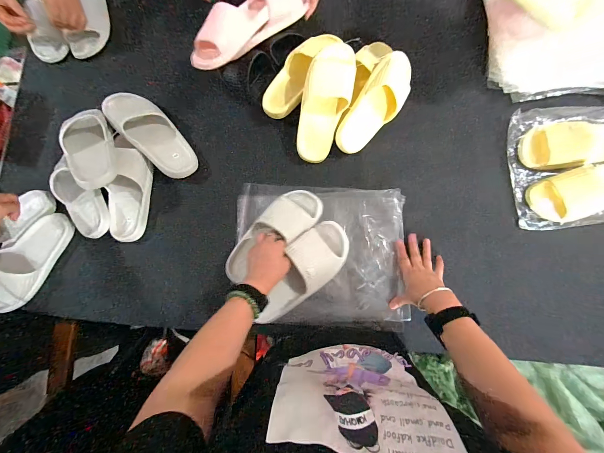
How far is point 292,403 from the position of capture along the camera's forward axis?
23.9 cm

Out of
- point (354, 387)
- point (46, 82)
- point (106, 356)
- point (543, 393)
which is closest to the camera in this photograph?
point (354, 387)

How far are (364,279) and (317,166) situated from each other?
0.296 metres

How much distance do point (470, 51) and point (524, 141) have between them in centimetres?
25.9

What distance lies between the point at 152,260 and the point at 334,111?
1.951 feet

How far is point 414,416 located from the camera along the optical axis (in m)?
0.240

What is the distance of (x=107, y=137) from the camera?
2.150 feet

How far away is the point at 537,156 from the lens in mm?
611

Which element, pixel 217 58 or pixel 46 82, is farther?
pixel 46 82

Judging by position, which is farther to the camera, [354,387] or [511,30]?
[511,30]

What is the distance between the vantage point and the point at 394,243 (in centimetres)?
61.4

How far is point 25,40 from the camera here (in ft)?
2.486

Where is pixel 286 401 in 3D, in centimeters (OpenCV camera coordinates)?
(-1.4, 15.5, 24.2)

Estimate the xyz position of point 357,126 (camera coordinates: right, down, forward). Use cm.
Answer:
(12.8, -23.2, 63.0)

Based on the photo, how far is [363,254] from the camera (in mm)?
629

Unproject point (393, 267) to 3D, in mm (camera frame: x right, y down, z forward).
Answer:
(205, 93, 613)

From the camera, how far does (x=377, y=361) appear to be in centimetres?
34.0

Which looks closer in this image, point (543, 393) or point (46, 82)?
point (543, 393)

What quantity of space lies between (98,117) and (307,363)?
2.392ft

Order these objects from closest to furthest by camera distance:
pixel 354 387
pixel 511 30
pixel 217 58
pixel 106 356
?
pixel 354 387 → pixel 217 58 → pixel 511 30 → pixel 106 356

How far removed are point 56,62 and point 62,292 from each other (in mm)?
639

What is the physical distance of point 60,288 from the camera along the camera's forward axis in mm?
739

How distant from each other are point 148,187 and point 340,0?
69.7cm
